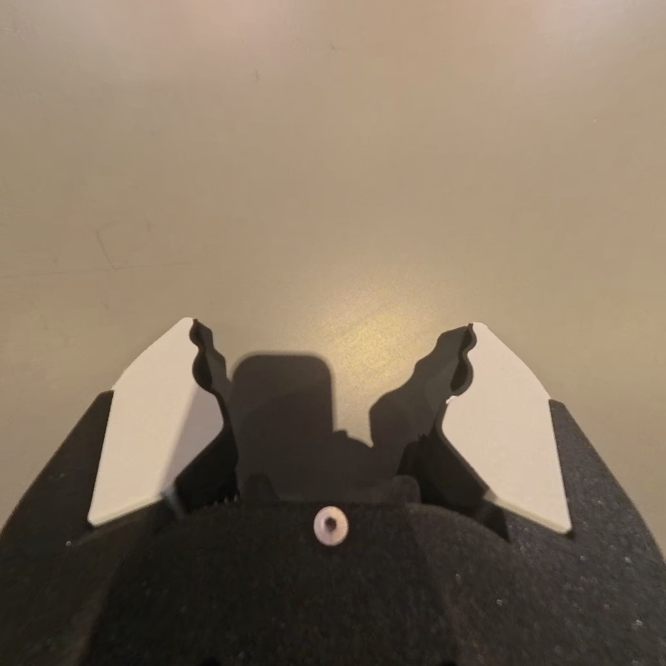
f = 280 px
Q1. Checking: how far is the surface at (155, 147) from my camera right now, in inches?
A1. 5.8 inches

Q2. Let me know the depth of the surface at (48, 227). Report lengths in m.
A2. 0.142 metres

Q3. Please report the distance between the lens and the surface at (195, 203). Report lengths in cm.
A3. 14.4 centimetres

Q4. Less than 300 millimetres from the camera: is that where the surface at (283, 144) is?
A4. yes

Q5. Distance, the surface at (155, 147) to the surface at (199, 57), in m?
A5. 0.059 metres

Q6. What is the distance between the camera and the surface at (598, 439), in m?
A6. 0.130 metres

